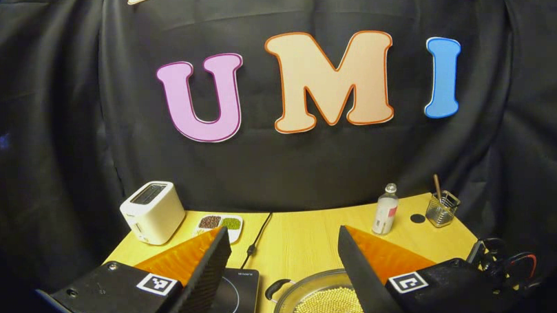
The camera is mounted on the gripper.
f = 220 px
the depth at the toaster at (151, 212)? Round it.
54 cm
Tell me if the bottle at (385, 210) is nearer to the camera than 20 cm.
nope
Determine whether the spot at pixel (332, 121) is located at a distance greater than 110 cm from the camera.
nope
